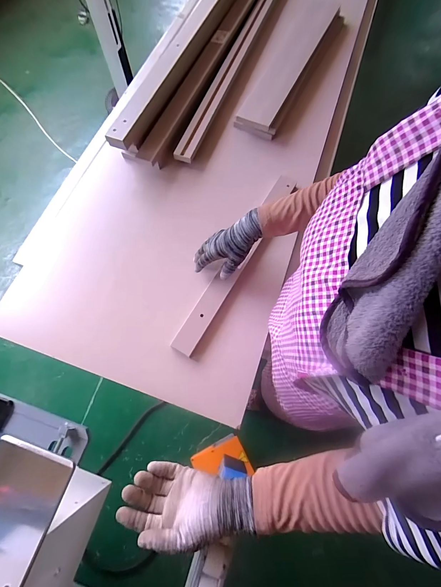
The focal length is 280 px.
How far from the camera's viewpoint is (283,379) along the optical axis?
0.523 metres

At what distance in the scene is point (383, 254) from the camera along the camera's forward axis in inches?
8.72

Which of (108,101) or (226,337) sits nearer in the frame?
(226,337)

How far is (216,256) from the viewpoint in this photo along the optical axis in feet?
1.919

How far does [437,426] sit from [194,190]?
2.614 feet

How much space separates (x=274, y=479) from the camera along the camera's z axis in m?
0.391

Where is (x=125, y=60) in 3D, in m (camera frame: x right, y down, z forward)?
(-0.461, -1.127, 1.348)

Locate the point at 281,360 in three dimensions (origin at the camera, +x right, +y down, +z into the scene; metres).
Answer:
(0.111, 0.122, 0.508)

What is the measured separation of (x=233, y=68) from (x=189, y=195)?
0.425 meters

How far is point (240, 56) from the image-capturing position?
2.858ft

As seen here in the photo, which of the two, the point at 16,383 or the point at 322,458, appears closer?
the point at 322,458

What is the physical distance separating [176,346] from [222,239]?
243 millimetres

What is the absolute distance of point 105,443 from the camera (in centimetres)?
124.1

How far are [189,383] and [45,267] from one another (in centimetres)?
50.0

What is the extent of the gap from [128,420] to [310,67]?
5.140ft

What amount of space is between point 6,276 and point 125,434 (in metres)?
1.108

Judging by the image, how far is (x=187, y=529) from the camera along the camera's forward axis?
0.356m

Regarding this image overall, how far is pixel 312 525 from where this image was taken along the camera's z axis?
1.145 ft

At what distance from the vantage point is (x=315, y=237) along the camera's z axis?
336 mm

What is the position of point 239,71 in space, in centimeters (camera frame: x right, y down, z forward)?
(6.1, -69.7, 87.4)

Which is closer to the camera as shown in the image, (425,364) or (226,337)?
(425,364)

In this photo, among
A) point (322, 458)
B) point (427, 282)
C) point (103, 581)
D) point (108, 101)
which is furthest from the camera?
point (108, 101)

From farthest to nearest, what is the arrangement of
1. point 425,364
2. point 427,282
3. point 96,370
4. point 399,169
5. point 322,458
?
1. point 96,370
2. point 322,458
3. point 399,169
4. point 425,364
5. point 427,282
